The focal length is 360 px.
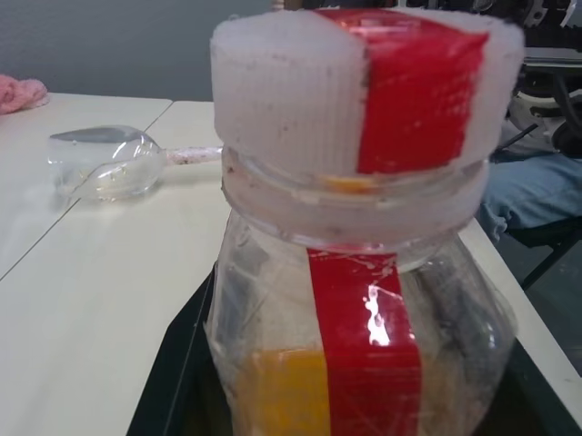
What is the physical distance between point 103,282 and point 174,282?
53 millimetres

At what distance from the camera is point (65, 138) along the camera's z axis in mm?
341

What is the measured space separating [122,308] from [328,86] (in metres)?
0.230

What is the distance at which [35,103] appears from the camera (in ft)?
1.866

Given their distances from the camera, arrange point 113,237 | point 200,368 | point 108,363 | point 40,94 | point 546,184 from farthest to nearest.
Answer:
point 546,184 → point 40,94 → point 113,237 → point 108,363 → point 200,368

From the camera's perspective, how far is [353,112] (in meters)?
0.081

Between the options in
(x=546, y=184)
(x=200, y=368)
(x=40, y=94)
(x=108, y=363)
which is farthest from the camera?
(x=546, y=184)

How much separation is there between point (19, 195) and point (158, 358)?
39.2cm

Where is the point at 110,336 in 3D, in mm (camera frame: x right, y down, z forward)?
(-117, 74, 228)

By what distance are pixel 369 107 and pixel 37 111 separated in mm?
658

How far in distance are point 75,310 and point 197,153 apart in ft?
0.644

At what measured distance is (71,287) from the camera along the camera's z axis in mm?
262

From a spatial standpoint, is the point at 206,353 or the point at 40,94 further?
the point at 40,94

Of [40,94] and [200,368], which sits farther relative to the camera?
[40,94]

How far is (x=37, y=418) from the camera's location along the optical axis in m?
0.186

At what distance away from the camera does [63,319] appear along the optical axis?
0.780 feet

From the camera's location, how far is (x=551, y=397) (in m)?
0.061

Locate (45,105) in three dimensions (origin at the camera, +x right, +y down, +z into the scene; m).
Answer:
(-0.407, -0.192, 0.584)

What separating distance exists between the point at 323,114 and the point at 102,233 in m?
0.295

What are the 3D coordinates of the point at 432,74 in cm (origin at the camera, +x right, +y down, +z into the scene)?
(3.8, -4.0, 9.6)

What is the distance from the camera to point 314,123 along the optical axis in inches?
3.20

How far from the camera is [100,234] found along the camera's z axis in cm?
31.5

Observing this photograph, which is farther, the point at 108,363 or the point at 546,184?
the point at 546,184
